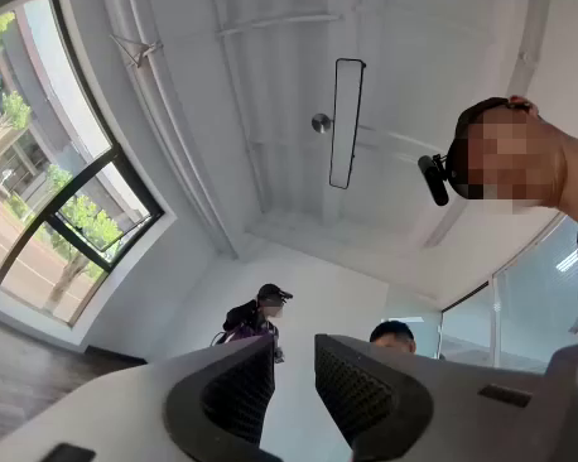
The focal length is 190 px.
I'm checking: the surface at (x=298, y=81) further than 8.4ft from the camera?
(A) Yes (B) No
(B) No
Is the surface at (x=403, y=230) farther from the camera than the surface at (x=383, y=118)?
(A) Yes (B) No
(A) Yes
I want to know how far the surface at (x=131, y=240) is from the camera.
(A) 10.2ft (B) 18.4ft (C) 5.6ft (D) 3.1ft
(C) 5.6ft
Range to the surface at (x=343, y=249)?
(A) 13.9ft (B) 21.6ft (C) 9.0ft (D) 5.8ft
(C) 9.0ft
